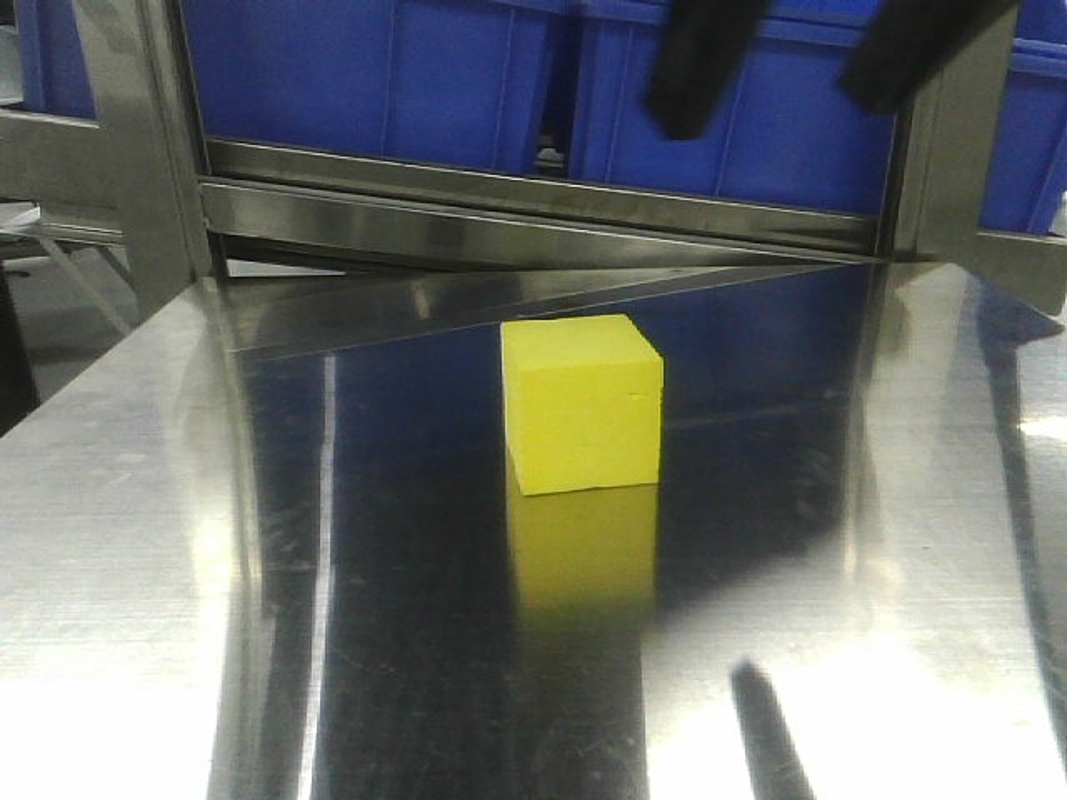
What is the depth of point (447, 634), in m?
0.278
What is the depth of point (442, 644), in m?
0.274
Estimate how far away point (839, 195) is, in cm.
75.0
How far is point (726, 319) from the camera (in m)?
0.783
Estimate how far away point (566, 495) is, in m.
0.356
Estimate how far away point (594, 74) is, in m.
0.713
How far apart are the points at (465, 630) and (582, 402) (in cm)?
10.8
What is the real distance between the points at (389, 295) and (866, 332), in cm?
42.9
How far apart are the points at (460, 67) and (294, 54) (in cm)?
14.4
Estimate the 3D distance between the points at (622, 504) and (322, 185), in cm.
47.0
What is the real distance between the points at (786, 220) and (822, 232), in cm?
3.6
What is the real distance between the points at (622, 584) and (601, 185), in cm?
44.9
